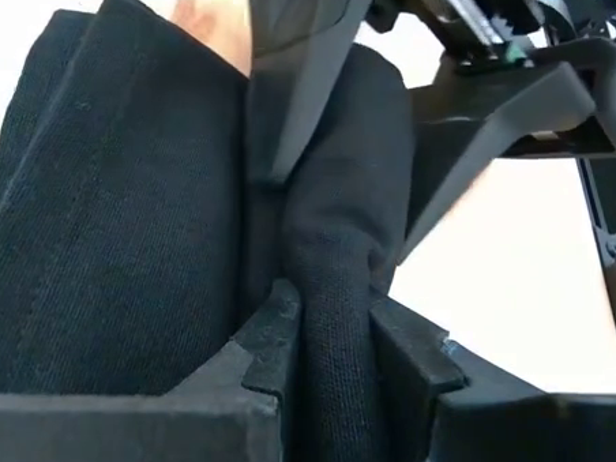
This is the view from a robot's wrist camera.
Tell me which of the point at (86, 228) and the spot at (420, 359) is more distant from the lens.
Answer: The farther one is the point at (86, 228).
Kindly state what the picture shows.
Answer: The picture shows a dark piece of fabric between black gripper jaws, with a second black mechanical gripper reaching towards it from above.
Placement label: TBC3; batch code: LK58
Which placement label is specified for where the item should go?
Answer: TBC3
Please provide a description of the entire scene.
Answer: A close-up view shows dark, ribbed fabric, part of which is bunched up between the black jaws at the bottom of the picture. Another black mechanical device with angular fingers reaches in from the upper right and is positioned around the same fabric. The background is a pale, bright surface.
